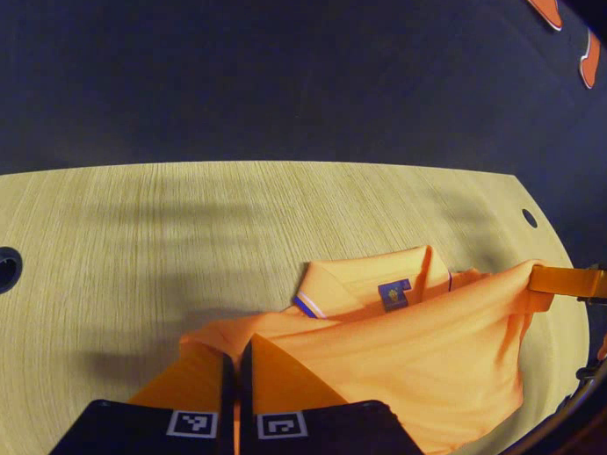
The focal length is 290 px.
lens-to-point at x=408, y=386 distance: 8 inches.
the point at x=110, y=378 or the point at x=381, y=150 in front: The point at x=110, y=378.
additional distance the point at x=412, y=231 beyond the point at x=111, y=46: 7 inches.
